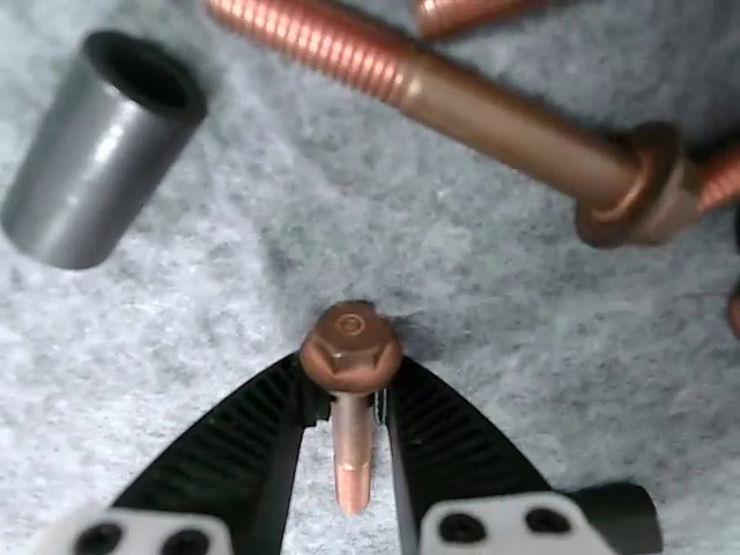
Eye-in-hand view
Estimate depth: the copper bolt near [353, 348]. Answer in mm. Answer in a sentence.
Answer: I'd say 111 mm.
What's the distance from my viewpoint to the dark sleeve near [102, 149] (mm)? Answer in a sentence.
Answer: I'd say 89 mm.
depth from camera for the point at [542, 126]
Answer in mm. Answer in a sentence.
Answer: Its depth is about 93 mm.
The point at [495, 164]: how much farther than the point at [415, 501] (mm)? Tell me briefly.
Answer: Just about 22 mm.
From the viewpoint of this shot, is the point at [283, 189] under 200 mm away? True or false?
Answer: True
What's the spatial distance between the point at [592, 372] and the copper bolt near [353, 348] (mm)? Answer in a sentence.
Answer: My estimate is 61 mm.
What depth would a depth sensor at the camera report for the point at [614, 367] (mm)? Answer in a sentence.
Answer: The depth is 126 mm.
